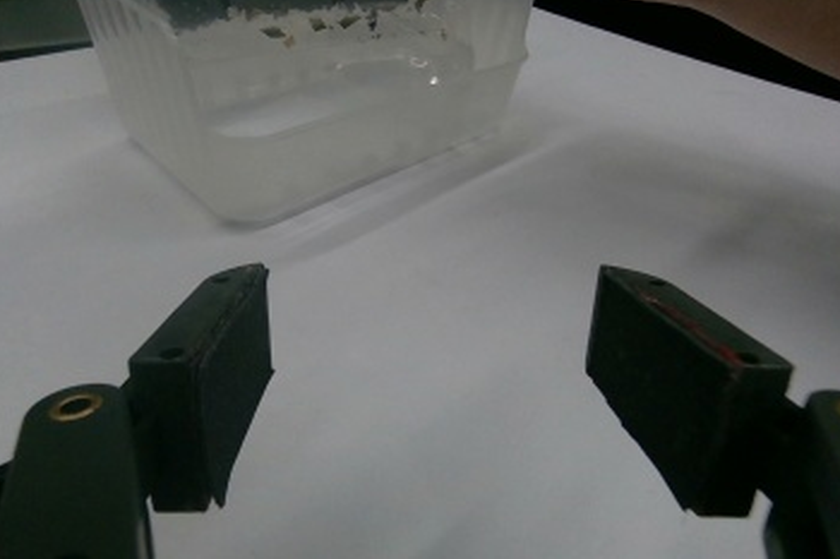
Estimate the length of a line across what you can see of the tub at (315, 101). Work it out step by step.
Physical size: about 23.4 cm
Edges: (114, 104), (507, 104)
Apparent size = 507 - 114 = 393 px
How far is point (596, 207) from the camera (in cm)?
30.0
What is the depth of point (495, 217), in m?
0.281
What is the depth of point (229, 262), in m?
0.234
